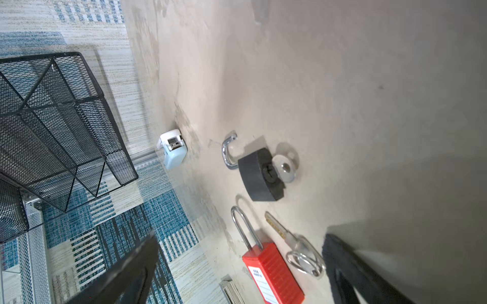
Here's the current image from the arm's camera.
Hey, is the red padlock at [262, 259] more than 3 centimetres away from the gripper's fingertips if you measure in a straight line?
yes
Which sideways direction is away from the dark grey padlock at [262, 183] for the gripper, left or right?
left
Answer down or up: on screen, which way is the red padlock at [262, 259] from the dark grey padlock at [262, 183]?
down
